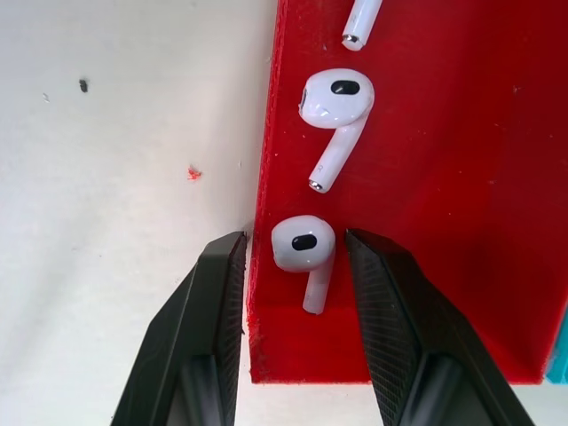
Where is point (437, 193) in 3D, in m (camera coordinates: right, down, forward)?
(0.046, -0.006, 0.101)

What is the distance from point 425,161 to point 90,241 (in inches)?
4.01

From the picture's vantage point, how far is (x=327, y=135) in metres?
0.094

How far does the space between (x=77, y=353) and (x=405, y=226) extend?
11.3 cm

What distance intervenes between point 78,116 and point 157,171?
2.6 centimetres

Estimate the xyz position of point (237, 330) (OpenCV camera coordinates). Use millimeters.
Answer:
(-10, 27, 80)

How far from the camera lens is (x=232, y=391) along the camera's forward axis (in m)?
0.071

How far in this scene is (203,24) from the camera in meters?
0.092

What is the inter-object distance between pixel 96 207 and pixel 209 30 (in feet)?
0.197

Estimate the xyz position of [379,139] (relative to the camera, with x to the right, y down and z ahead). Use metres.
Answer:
(0.028, -0.021, 0.098)

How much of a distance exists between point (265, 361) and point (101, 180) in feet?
0.226

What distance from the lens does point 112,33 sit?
92 mm

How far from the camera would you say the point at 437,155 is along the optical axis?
0.322ft

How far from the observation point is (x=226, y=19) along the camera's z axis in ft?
0.303

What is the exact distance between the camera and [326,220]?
0.102 meters

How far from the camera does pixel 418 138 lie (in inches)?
3.81

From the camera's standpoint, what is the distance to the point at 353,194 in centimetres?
10.2

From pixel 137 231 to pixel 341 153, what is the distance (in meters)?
0.065
